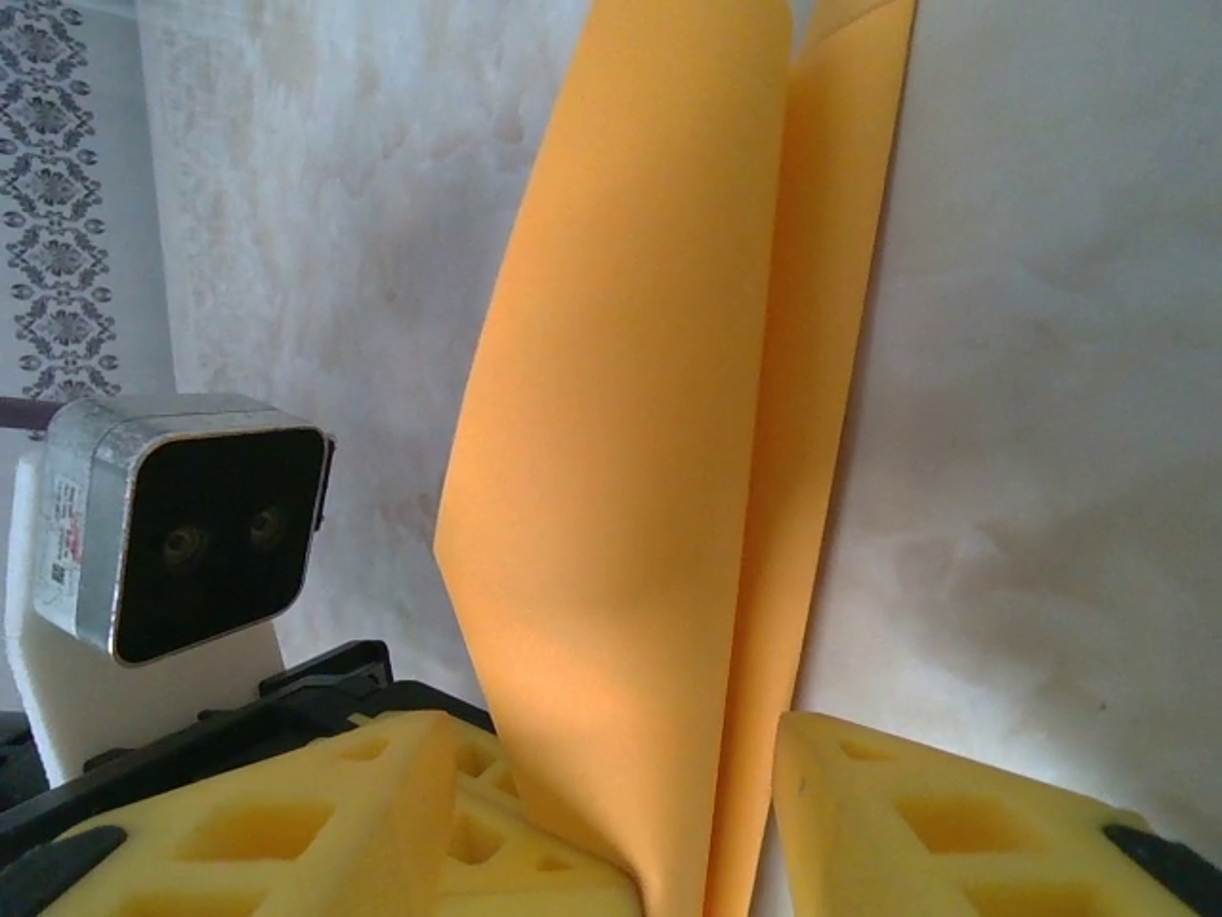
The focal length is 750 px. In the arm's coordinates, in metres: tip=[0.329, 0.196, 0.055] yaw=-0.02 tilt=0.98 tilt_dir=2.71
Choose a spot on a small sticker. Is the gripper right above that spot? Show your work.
Small sticker: at (63, 539)
Going straight down, the gripper lands at: (837, 669)
Error right in the picture ≈ -0.085 m
Error up in the picture ≈ 0.019 m
Picture right, in the arm's axes = (cos(yaw), sin(yaw)) = (cos(-0.02), sin(-0.02)) = (1.000, -0.020)
Picture up, in the arm's axes = (-sin(yaw), cos(yaw)) = (0.020, 1.000)
Move = error right × picture right + error up × picture up = -0.085 × (1.000, -0.020) + 0.019 × (0.020, 1.000) = (-0.085, 0.021) m
Target = tip + move = (0.329, 0.196) + (-0.085, 0.021) = (0.244, 0.217) m
Length of the move = √((-0.085)² + 0.021²) = 0.088 m
Lined up (within 0.02 m)? 0.088 ≥ 0.02, so no
